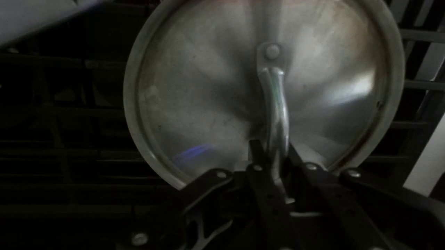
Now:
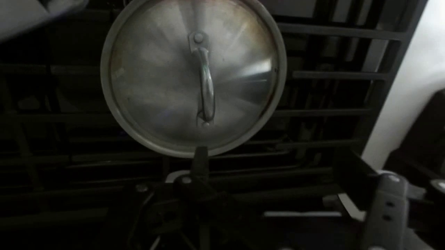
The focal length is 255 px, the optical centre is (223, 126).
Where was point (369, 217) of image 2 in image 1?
on the gripper
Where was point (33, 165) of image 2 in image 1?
[65, 156]
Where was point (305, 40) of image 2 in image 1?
hidden
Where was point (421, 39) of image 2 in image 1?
out of view
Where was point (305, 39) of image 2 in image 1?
hidden
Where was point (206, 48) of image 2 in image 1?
moved
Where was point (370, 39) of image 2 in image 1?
[428, 42]
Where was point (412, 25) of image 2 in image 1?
out of view
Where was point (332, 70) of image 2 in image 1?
hidden
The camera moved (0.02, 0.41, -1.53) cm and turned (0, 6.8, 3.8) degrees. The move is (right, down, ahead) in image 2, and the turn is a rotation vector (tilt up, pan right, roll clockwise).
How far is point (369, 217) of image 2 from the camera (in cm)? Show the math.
In image 1: it moves with the camera, so can't triangulate
Estimated depth ≈ 8.5 cm
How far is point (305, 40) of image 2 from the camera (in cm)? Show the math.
In image 1: hidden, so can't triangulate
Estimated depth ≈ 29.8 cm
